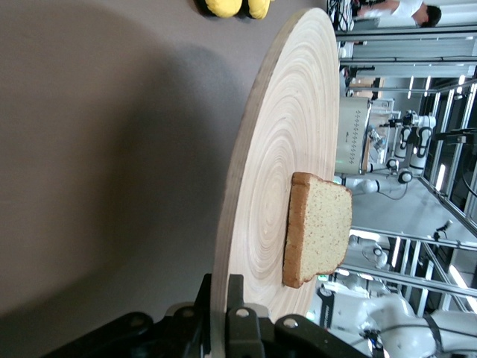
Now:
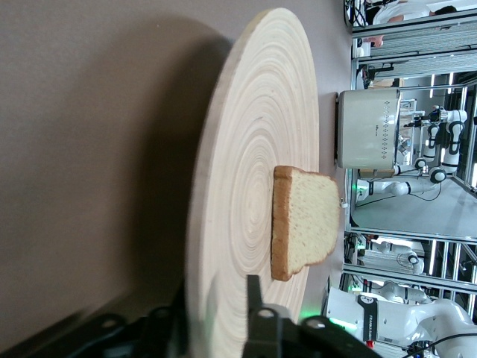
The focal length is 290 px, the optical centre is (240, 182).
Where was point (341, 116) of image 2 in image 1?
hidden
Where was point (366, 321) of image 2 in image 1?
[323, 312]
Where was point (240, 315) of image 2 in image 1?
hidden
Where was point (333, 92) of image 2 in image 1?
hidden
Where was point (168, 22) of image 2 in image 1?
[149, 78]
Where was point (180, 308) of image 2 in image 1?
on the gripper
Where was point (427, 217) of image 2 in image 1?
[392, 215]
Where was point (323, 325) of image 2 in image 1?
on the gripper
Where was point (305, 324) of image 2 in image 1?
on the gripper
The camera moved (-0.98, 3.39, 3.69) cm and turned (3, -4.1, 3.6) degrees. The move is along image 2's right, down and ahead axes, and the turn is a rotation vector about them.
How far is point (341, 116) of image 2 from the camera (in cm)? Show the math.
In image 1: hidden, so can't triangulate
Estimated depth ≈ 87.8 cm
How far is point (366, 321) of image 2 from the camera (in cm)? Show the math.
In image 1: (323, 312)
Lens distortion: small
Corrected for the turn = (323, 312) rotated by (-3, 4.1, -3.6) degrees = (357, 328)
Shift in x = 357 - 366 = -9 px, too small to triangulate
Estimated depth ≈ 81.5 cm
